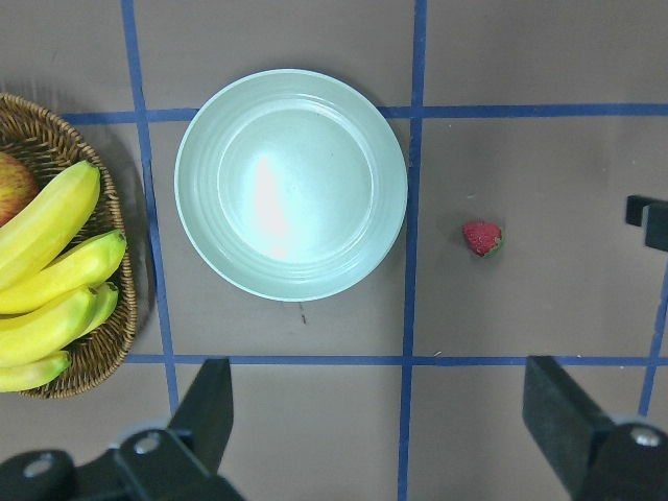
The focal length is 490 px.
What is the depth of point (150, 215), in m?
0.45
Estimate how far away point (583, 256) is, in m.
0.45
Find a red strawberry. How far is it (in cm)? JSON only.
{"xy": [483, 237], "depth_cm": 42.1}
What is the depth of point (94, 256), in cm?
39.8
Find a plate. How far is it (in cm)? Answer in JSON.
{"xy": [290, 183], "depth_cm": 43.2}
